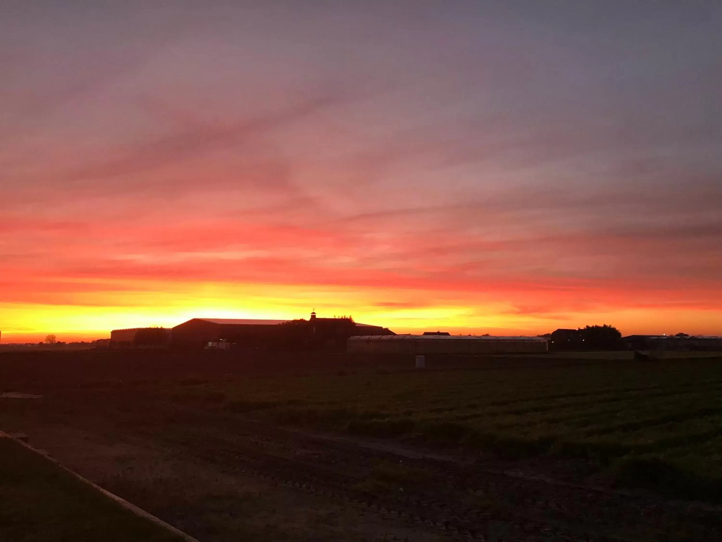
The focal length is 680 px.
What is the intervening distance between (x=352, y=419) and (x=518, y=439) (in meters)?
6.79

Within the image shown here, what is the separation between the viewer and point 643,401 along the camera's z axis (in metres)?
26.0

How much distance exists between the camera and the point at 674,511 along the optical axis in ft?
37.4

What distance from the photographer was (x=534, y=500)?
1220cm

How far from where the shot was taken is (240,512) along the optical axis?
438 inches

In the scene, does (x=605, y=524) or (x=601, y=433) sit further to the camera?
(x=601, y=433)

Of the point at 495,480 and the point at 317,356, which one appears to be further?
the point at 317,356

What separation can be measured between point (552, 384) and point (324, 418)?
630 inches

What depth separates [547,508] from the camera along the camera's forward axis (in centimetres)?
1156

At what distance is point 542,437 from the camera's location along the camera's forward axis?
1705cm

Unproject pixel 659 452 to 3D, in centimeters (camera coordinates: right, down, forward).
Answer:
(671, 406, 1516)

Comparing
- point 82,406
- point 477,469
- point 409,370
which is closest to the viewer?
point 477,469

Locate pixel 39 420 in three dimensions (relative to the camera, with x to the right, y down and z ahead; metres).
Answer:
(-11.67, 5.42, 24.53)

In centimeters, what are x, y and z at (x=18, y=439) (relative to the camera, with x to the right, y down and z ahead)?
(-931, 457, 1836)

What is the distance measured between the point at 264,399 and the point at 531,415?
487 inches

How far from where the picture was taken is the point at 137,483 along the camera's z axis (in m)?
13.0

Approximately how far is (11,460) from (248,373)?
127 ft

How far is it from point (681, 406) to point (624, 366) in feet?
111

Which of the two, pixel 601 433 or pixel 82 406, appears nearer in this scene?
pixel 601 433

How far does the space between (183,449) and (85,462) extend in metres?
2.71

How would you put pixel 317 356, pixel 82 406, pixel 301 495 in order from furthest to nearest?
pixel 317 356, pixel 82 406, pixel 301 495

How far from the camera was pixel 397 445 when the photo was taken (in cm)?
1900

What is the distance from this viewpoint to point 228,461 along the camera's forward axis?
16141mm
